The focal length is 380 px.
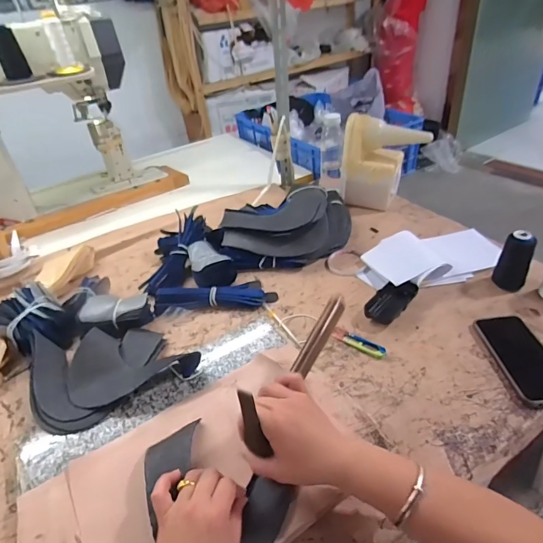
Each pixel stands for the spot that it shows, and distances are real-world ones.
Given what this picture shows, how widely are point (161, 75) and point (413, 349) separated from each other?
7.449 feet

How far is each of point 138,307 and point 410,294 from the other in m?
0.471

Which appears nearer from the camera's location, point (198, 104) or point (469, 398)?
point (469, 398)

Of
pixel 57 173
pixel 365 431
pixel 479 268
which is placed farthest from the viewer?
pixel 57 173

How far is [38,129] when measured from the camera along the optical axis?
2.257 meters

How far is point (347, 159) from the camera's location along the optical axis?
88.1 cm

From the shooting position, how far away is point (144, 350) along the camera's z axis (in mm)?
615

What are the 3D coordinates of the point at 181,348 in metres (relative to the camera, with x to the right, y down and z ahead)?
(-0.149, 0.128, 0.633)

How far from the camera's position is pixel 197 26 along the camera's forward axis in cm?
196.2

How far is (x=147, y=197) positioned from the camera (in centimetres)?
105.1

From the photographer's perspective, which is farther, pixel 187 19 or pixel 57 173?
pixel 57 173

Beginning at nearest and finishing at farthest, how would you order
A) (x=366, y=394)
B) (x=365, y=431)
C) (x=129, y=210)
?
(x=365, y=431), (x=366, y=394), (x=129, y=210)

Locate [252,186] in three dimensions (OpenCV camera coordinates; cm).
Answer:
(-5.0, -22.1, 99.4)

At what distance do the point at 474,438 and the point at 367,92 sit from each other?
123.1 cm

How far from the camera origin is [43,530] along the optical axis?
0.413 metres

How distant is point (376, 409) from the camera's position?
51.9 cm

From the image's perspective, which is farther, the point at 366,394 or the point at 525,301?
the point at 525,301

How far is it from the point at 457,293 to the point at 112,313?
0.605 m

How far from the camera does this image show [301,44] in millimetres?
2359

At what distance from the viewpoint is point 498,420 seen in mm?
491

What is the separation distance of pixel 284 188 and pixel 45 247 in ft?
2.007

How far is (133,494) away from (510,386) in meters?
0.503

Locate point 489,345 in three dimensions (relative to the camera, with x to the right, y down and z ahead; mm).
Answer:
(330, 112, 577)
